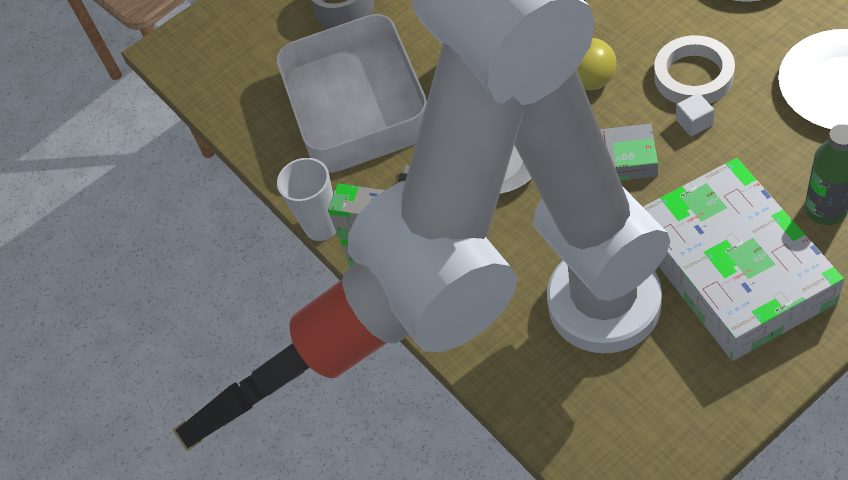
Along the camera's viewing axis, the cube at (694,114) is 1.58 meters out.
When the box at (741,259) and the bin at (353,92) are compared by camera distance, the farther is the bin.
The z-distance from the camera to the spot at pixel (68,326) is 2.55 meters.
Relative to the camera, the spot at pixel (221,176) sits at a depth of 2.71 meters.
